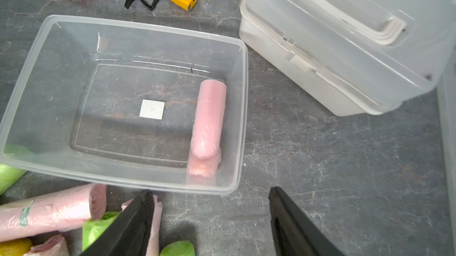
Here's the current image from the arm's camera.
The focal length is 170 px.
(1) Is a rightward sweep from the image centre the one that risks meeting the handle at (384, 37)?
Solution: yes
(2) If the pink roll at (59, 211) and the handle at (384, 37) are sorted by x with reverse=True, which ends up last, the pink roll at (59, 211) or the handle at (384, 37)?
Solution: the pink roll
(3) If the screen darkens row by row starting at the top, which of the pink roll at (59, 211) or the handle at (384, 37) goes dark first?
Solution: the handle
